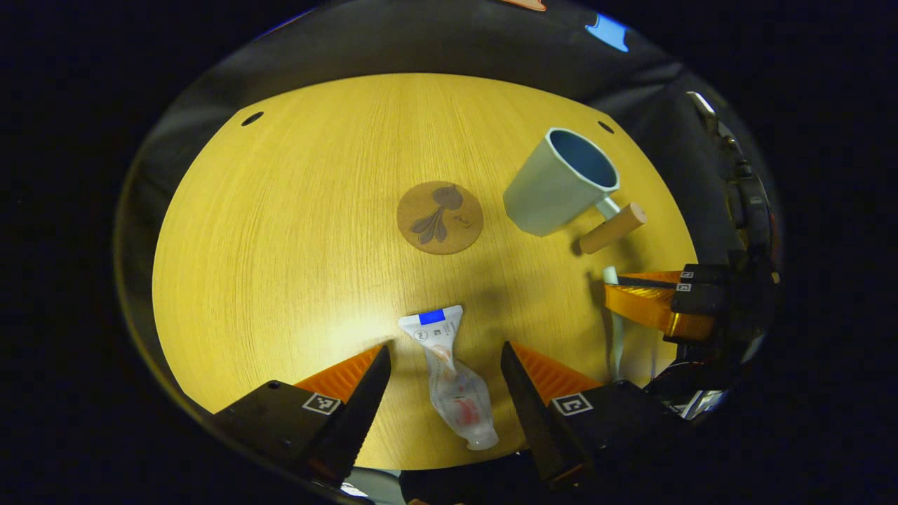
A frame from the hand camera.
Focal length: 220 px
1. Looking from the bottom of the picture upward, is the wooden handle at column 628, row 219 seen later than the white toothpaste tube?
yes
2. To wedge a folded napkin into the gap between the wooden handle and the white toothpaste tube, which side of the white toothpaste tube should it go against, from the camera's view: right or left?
right
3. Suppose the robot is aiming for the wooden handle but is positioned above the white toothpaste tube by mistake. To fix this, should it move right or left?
right
